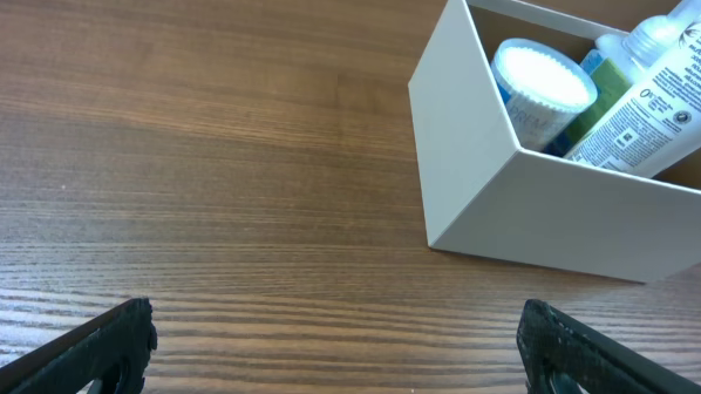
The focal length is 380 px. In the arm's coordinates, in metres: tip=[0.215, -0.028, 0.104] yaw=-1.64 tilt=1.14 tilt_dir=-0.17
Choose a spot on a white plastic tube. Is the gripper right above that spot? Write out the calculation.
White plastic tube: pixel (654, 128)
Spot straight below the gripper: below the image
Gap right in the image: about 0.207 m
Gap up in the image: about 0.145 m
Image right, in the arm's axes = (cos(yaw), sin(yaw)) = (cos(-1.64), sin(-1.64)) = (-0.069, -0.998)
Image up, in the arm's axes = (-sin(yaw), cos(yaw)) = (0.998, -0.069)
Move = gap right * image right + gap up * image up = 0.207 * (-0.069, -0.998) + 0.145 * (0.998, -0.069) = (0.130, -0.217) m
New position = tip + move = (0.215, -0.028) + (0.130, -0.217) = (0.345, -0.245) m
Length of the move = sqrt(0.130^2 + (-0.217)^2) = 0.253 m
Lined up (within 0.02 m)? 0.253 >= 0.02, so no
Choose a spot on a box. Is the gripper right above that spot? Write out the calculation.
Box: pixel (523, 206)
Spot straight below the gripper: below the image
Gap right in the image: about 0.121 m
Gap up in the image: about 0.093 m
Image right, in the arm's axes = (cos(yaw), sin(yaw)) = (cos(-1.64), sin(-1.64)) = (-0.069, -0.998)
Image up, in the arm's axes = (-sin(yaw), cos(yaw)) = (0.998, -0.069)
Move = gap right * image right + gap up * image up = 0.121 * (-0.069, -0.998) + 0.093 * (0.998, -0.069) = (0.084, -0.127) m
New position = tip + move = (0.215, -0.028) + (0.084, -0.127) = (0.299, -0.155) m
Length of the move = sqrt(0.084^2 + (-0.127)^2) = 0.152 m
Lined up (within 0.02 m)? 0.152 >= 0.02, so no
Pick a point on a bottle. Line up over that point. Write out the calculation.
Bottle: pixel (614, 63)
Spot straight below the gripper: below the image
Gap right in the image: about 0.224 m
Gap up in the image: about 0.225 m
Image right, in the arm's axes = (cos(yaw), sin(yaw)) = (cos(-1.64), sin(-1.64)) = (-0.069, -0.998)
Image up, in the arm's axes = (-sin(yaw), cos(yaw)) = (0.998, -0.069)
Move = gap right * image right + gap up * image up = 0.224 * (-0.069, -0.998) + 0.225 * (0.998, -0.069) = (0.209, -0.239) m
New position = tip + move = (0.215, -0.028) + (0.209, -0.239) = (0.424, -0.267) m
Length of the move = sqrt(0.209^2 + (-0.239)^2) = 0.317 m
Lined up already (within 0.02 m)? 0.317 >= 0.02, so no
